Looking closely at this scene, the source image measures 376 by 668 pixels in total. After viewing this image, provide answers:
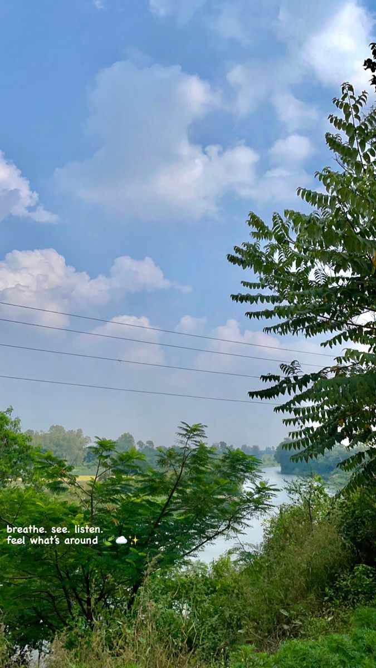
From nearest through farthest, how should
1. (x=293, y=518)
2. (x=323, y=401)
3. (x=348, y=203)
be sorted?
(x=348, y=203)
(x=323, y=401)
(x=293, y=518)

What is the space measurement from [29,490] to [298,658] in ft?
16.5

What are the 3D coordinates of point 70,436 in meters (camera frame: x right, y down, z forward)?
(-5.31, 4.62, 20.05)

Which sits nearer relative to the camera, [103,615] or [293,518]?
[103,615]

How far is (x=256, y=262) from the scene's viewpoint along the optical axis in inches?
243

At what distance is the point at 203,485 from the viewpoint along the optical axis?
652 cm

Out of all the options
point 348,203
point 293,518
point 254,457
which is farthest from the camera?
point 293,518

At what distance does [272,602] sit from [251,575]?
3.01ft

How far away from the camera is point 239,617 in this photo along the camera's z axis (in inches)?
214

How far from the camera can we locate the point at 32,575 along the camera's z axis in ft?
18.7

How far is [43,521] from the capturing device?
5.54 m

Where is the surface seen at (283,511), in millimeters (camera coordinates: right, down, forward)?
(2180, 4049, 10094)

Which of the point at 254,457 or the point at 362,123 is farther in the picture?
the point at 254,457

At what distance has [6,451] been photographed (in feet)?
53.4

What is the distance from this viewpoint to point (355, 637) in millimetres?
3336

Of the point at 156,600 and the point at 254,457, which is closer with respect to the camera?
the point at 156,600

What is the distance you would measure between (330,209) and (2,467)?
563 inches

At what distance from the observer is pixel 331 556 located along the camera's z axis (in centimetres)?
659

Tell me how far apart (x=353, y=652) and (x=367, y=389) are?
237cm

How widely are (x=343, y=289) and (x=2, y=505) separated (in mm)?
5884

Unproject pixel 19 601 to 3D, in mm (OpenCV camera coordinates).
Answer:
(-2106, 3351, 5555)

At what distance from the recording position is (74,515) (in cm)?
611

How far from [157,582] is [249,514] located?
1.81 meters
